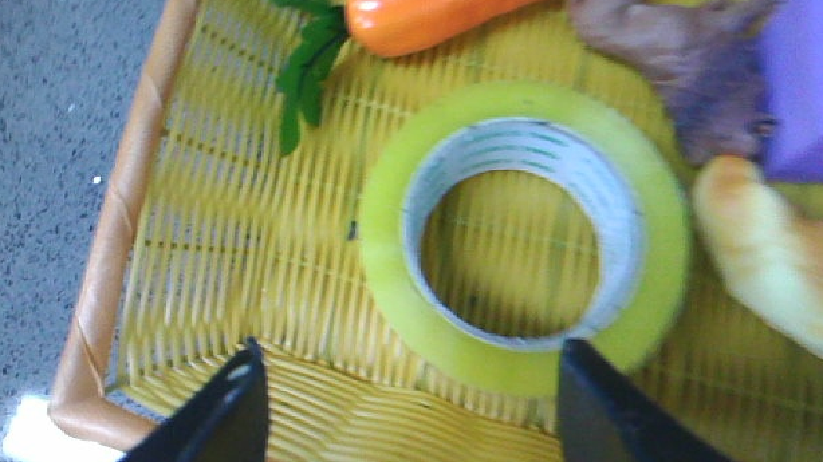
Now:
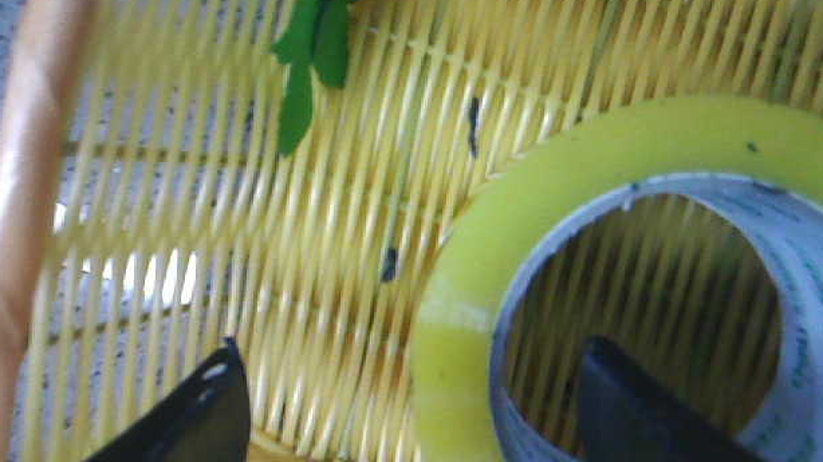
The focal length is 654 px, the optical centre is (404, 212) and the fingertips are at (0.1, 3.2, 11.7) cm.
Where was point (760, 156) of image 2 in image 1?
[534, 106]
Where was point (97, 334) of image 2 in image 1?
[171, 249]
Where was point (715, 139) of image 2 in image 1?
[510, 101]
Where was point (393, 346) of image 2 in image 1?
[356, 281]
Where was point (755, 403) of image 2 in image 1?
[590, 295]
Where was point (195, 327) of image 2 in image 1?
[227, 265]
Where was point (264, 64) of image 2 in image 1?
[269, 113]
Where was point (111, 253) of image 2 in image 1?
[182, 200]
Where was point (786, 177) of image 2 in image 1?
[550, 116]
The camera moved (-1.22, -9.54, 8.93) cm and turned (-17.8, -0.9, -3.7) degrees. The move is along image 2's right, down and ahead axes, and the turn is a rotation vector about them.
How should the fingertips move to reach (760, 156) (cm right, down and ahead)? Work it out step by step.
Same point in image 1: (534, 106)
Lens distortion: small
Corrected for the turn = (534, 106) rotated by (17.8, 0.9, 3.7) degrees = (574, -112)
Parallax in y = -112 - 156 = -268 px
Pixels from centre = -112 - 212 = -324 px
Depth = (focal length * move down - pixels from centre * move ahead) / parallax = (654 * (-9.54) - (-324) * 8.93) / (-268) = (-6239.16 - (-2893.32)) / (-268) = -3345.84 / (-268) = 12.5 cm
Right of the camera = (x - centre x) * depth / focal length = (760 - 404) * 12.5 / 654 = 6.8 cm
Down from the camera = (y - centre y) * depth / focal length = (156 - 212) * 12.5 / 654 = -1.1 cm
Offset = (right, down, depth) - fingertips = (6.8, -1.1, 12.5) - (0.1, 3.2, 11.7) = (6.7, -4.3, 0.8) cm
Between the fingers? no
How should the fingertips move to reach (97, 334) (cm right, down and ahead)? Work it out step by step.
Same point in image 1: (171, 249)
Lens distortion: small
Corrected for the turn = (171, 249) rotated by (17.8, 0.9, 3.7) degrees = (179, 27)
Parallax in y = 27 - 334 = -307 px
Pixels from centre = 27 - 212 = -185 px
Depth = (focal length * move down - pixels from centre * move ahead) / parallax = (654 * (-9.54) - (-185) * 8.93) / (-307) = (-6239.16 - (-1652.05)) / (-307) = -4587.11 / (-307) = 14.9 cm
Right of the camera = (x - centre x) * depth / focal length = (97 - 404) * 14.9 / 654 = -7.0 cm
Down from the camera = (y - centre y) * depth / focal length = (334 - 212) * 14.9 / 654 = 2.8 cm
Offset = (right, down, depth) - fingertips = (-7.0, 2.8, 14.9) - (0.1, 3.2, 11.7) = (-7.1, -0.4, 3.2) cm
Between the fingers? no
